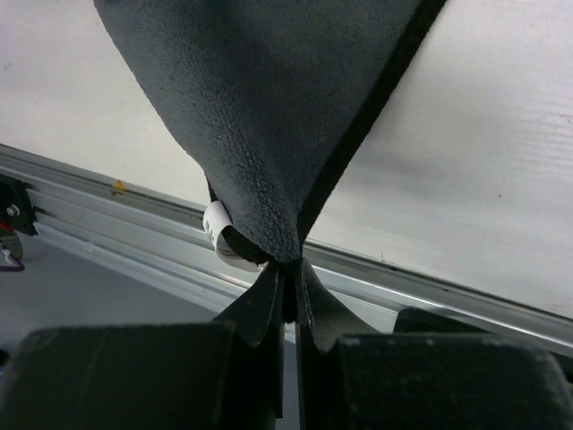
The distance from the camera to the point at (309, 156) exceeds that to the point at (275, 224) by 3.6cm.
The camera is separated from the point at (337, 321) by 8.1cm.
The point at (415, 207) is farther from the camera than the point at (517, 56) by 5.3cm.
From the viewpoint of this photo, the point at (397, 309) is 24.4cm away.
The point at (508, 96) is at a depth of 15.9cm.
